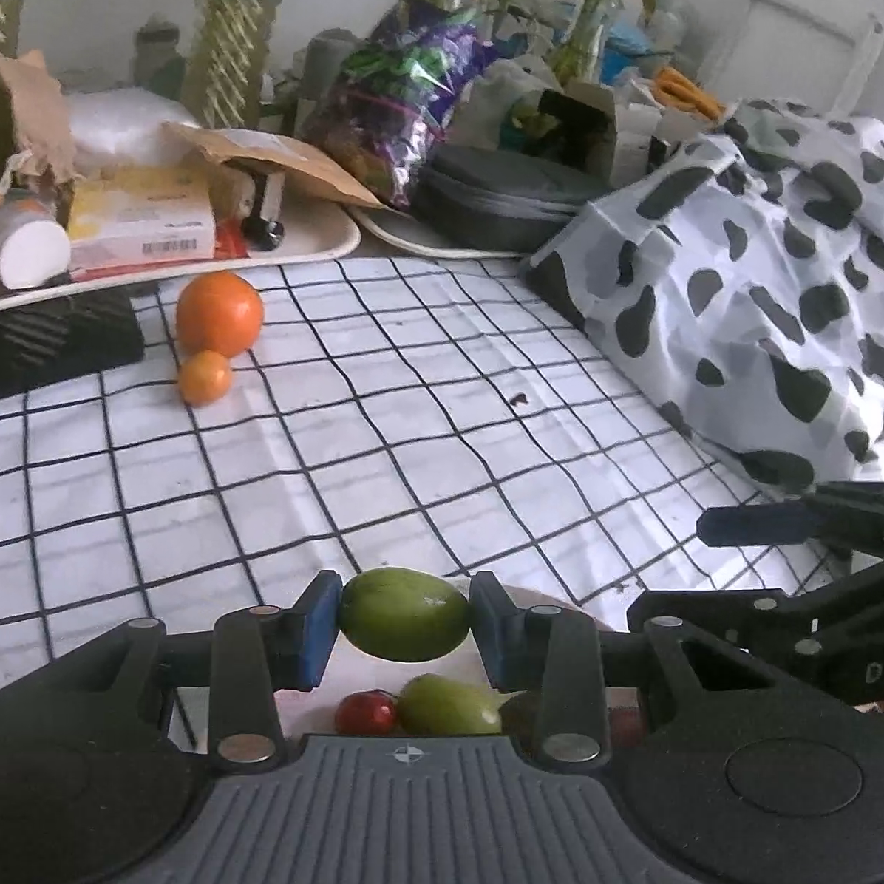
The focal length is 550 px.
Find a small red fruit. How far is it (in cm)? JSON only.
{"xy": [367, 712], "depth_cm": 17.5}
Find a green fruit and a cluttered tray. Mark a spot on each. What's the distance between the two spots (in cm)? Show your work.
Green fruit: at (396, 612), depth ≈ 13.6 cm
Cluttered tray: at (322, 231), depth ≈ 42.5 cm
Offset in the image plane ≈ 23.7 cm
Depth offset = 42.5 - 13.6 = 28.9 cm
Total distance = sqrt(offset in the image plane^2 + depth offset^2) = sqrt(23.7^2 + 28.9^2) = 37.4 cm
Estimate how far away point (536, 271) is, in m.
0.46
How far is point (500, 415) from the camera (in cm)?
33.8
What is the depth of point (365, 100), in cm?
40.6
